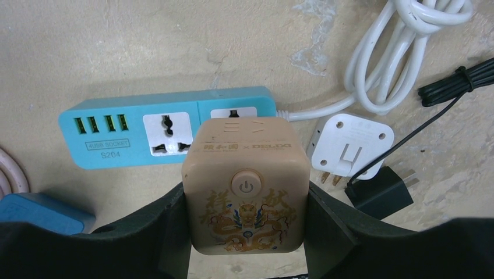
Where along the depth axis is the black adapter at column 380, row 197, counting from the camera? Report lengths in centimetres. 23cm
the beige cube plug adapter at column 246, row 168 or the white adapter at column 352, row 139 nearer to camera the beige cube plug adapter
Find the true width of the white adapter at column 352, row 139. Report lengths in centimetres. 6cm
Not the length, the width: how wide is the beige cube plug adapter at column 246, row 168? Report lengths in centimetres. 5cm
